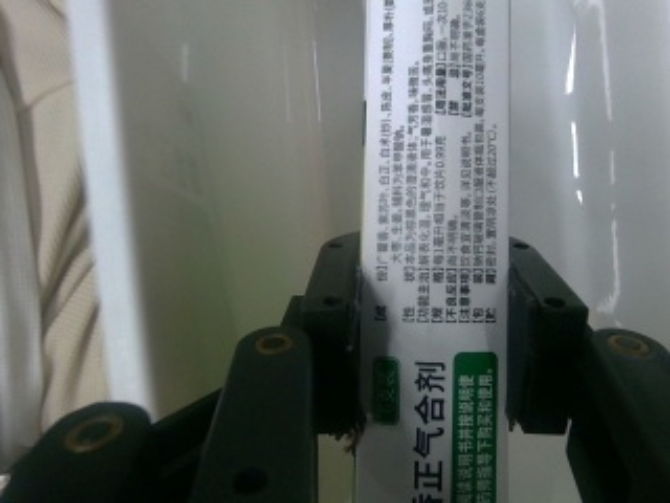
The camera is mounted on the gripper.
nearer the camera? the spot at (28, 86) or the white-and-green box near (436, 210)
The white-and-green box near (436, 210).

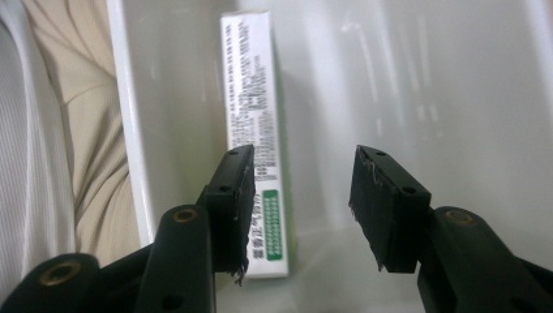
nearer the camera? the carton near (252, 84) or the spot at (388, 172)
The spot at (388, 172).

